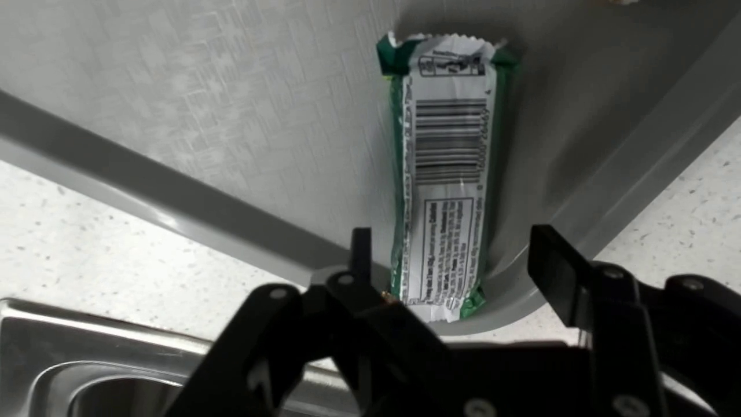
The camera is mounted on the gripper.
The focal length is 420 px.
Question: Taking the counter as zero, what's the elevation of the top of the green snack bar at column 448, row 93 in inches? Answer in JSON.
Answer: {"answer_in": 0.9}

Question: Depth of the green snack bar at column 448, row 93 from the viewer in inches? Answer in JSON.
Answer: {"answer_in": 6.0}

